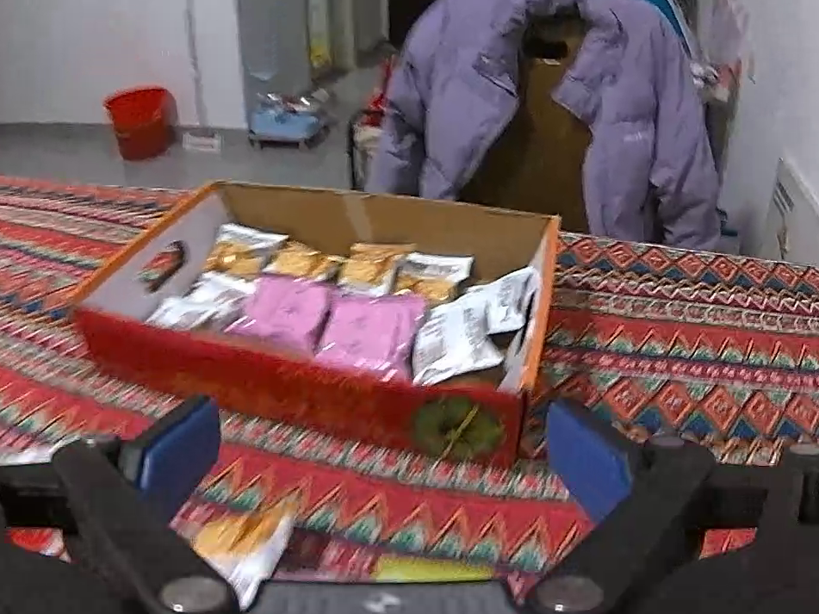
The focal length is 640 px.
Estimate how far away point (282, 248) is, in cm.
58.4
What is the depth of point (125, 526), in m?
0.068
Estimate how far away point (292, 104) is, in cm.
302.8
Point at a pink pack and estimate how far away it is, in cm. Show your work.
Position in the image: (371, 335)
Opposite edges: (329, 320), (413, 339)
Size in the image = √((413 − 329)² + (339 − 320)²) = 86 px
True size ≈ 6.6 cm
Distance = focal length × true size ÷ size in the image = 640 × 6.6 ÷ 86 = 49.1 cm
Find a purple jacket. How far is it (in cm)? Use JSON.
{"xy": [452, 94], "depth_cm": 119.4}
